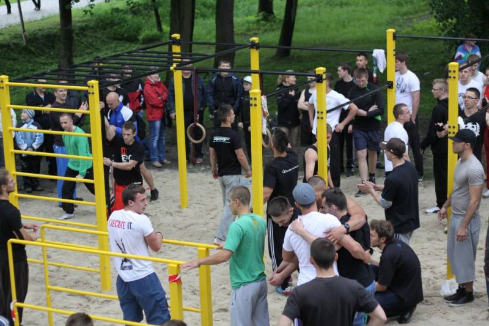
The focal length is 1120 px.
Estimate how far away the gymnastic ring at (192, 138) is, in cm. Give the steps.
Edges: (196, 122), (196, 143)
True size ≈ 29.1 cm
Apparent size = 143 - 122 = 21 px
Distance from the camera = focal length · true size / apparent size = 1120 · 29.1 / 21 = 1552.0 cm
